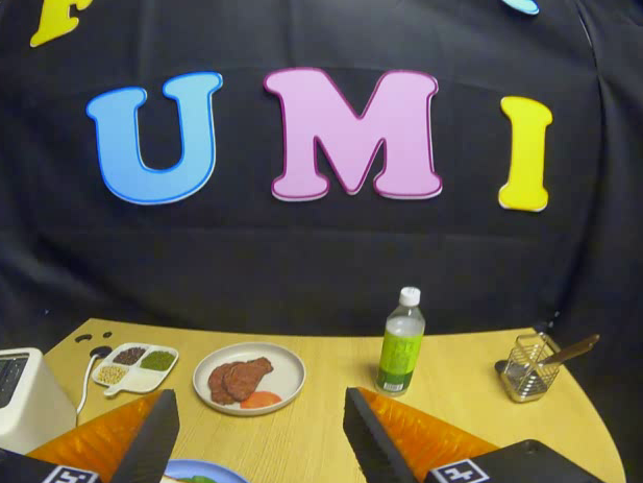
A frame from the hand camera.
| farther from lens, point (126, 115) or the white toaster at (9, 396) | point (126, 115) |
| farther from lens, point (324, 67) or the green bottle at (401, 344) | point (324, 67) |
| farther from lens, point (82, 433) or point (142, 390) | point (142, 390) |
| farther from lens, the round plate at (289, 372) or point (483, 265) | point (483, 265) |
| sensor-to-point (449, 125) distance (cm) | 64.1 |
